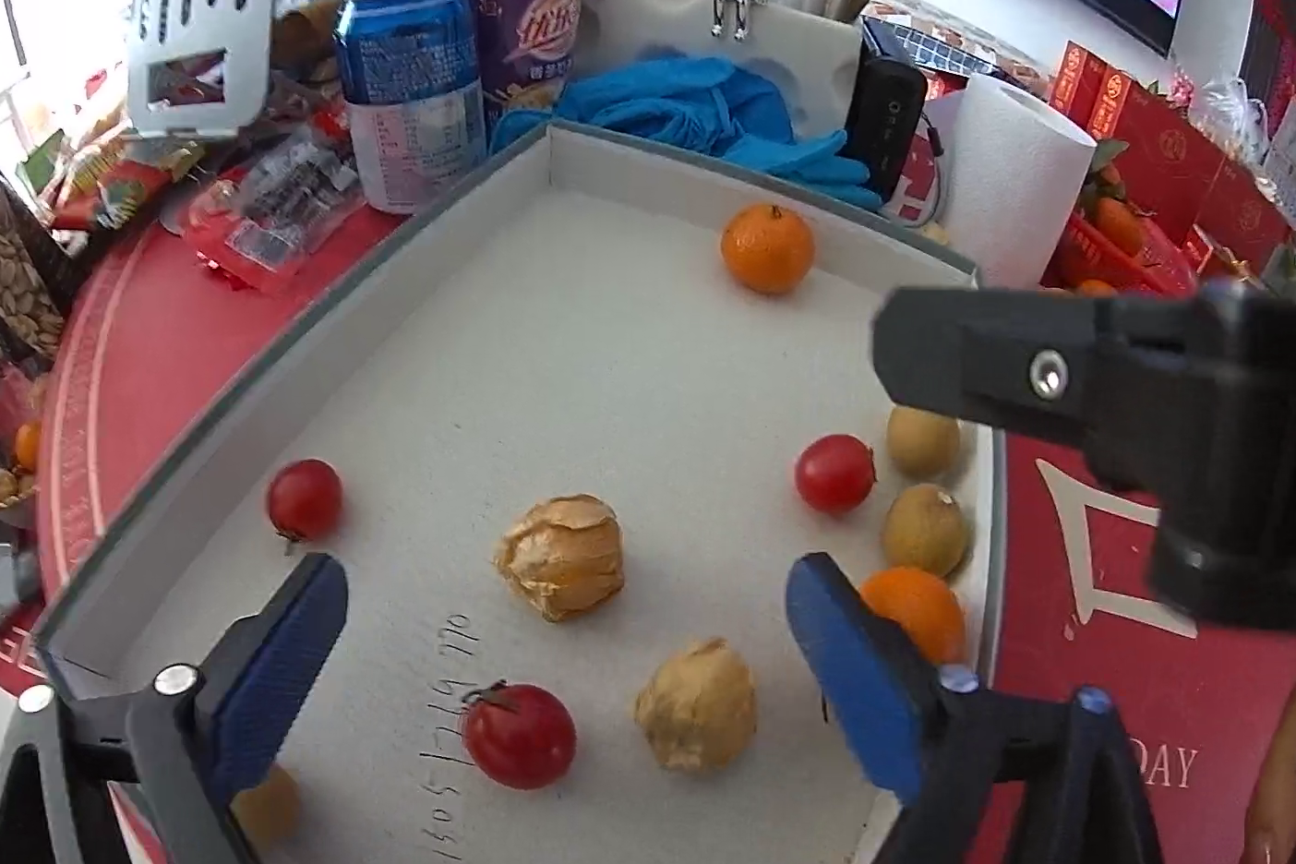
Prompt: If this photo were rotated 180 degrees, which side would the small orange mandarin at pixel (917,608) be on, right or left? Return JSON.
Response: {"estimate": "left"}

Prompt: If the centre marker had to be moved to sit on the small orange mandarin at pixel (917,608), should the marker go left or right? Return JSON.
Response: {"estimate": "right"}

